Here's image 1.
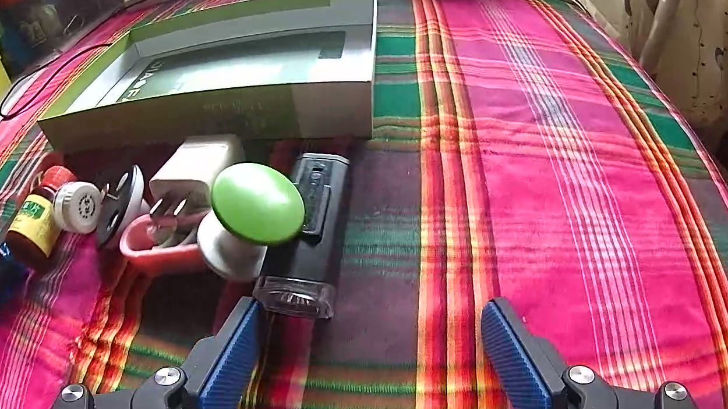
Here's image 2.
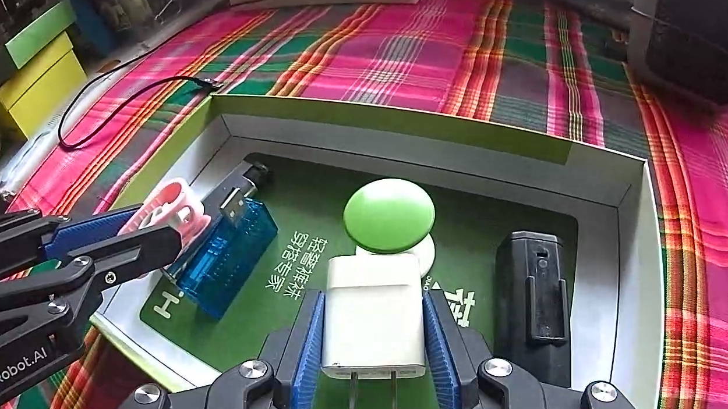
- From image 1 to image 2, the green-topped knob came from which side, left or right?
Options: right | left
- left
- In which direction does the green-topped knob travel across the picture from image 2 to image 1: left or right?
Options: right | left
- left
